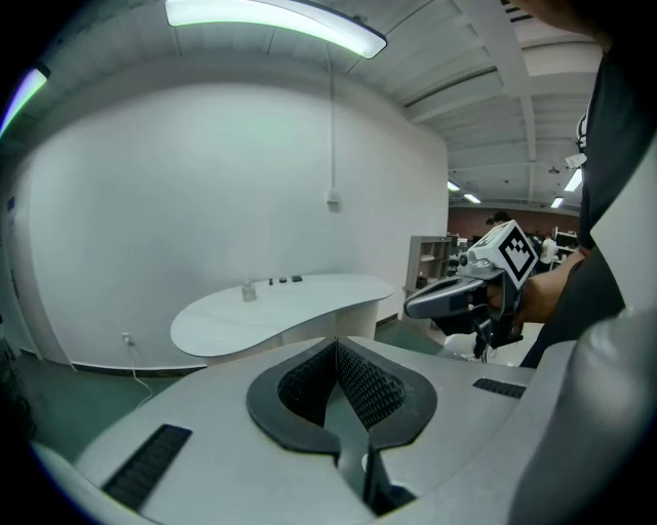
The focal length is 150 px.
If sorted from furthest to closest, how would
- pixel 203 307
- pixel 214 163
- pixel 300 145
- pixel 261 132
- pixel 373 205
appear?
pixel 373 205
pixel 300 145
pixel 261 132
pixel 214 163
pixel 203 307

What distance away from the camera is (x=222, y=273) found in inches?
34.91

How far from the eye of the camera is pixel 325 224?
1153 millimetres

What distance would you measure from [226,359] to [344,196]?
4.084ft

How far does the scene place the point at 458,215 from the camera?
5067 millimetres

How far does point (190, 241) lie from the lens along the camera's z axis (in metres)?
0.76

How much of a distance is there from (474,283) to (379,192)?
1.38m

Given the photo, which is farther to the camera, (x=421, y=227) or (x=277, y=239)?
(x=421, y=227)

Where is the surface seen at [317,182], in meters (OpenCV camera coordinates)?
(-0.094, -0.589, 1.052)

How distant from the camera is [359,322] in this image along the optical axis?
0.95 meters

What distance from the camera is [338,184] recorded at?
3.697 ft

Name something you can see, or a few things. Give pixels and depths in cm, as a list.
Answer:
- small container [248, 291]: 70.6 cm

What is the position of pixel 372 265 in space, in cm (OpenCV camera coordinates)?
(39.7, 2.4, 145.5)

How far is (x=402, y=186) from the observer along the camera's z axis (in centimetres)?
145.1

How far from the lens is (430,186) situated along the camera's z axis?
5.535ft

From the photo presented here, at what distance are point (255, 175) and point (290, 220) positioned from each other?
37.7 cm

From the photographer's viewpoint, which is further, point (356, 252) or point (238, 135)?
point (356, 252)

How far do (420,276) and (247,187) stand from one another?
1.97 meters
